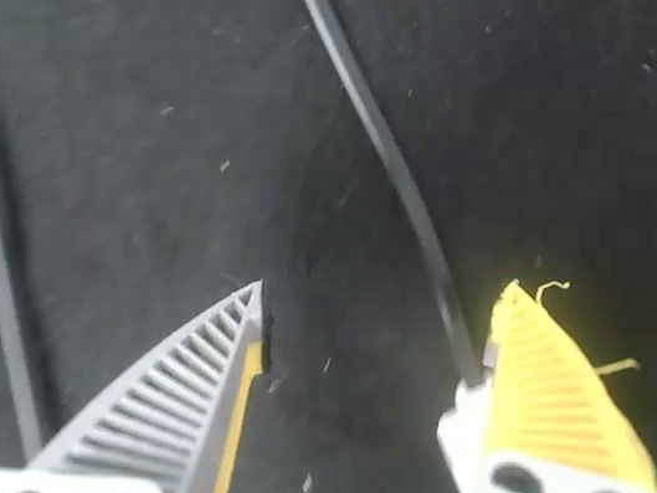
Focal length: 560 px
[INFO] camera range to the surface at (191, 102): 0.136 m
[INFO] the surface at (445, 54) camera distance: 0.137 m
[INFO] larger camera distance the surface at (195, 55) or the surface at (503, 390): the surface at (195, 55)
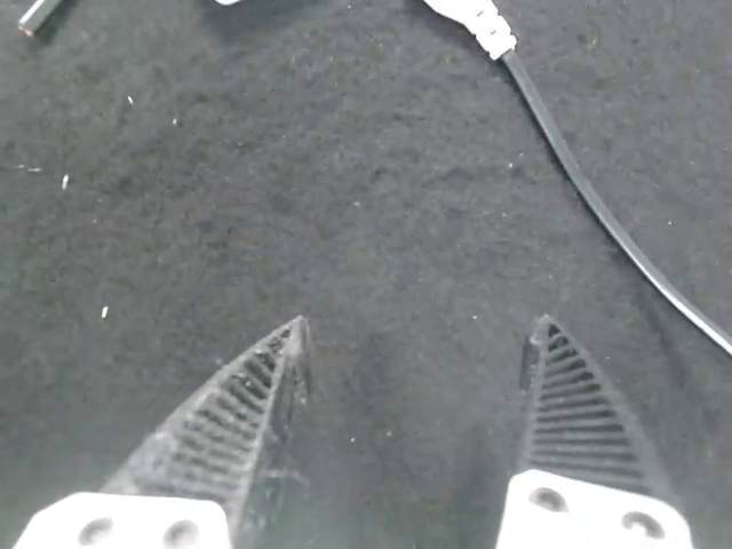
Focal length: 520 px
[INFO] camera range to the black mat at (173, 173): 0.155 m
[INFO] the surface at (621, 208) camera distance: 0.172 m
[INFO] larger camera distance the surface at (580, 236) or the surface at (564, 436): the surface at (580, 236)
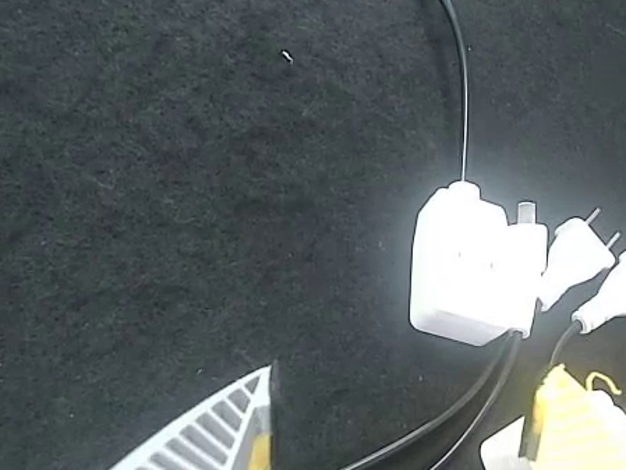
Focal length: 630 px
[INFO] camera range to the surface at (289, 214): 0.216 m
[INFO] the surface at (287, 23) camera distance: 0.259 m
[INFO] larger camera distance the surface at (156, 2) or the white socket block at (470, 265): the surface at (156, 2)
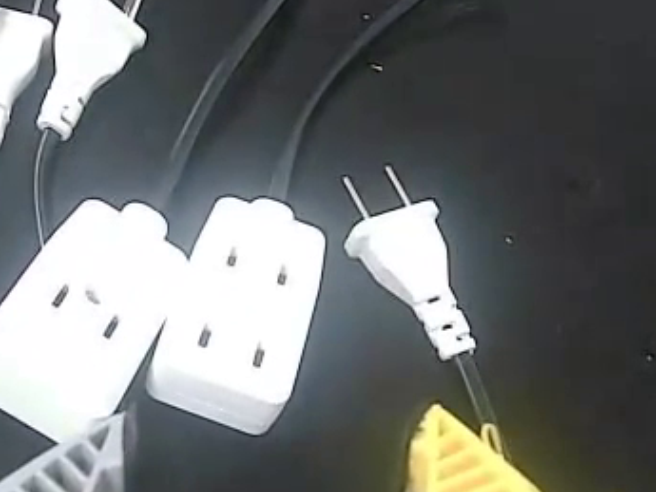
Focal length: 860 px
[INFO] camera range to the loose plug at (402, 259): 0.218 m
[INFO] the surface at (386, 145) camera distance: 0.251 m
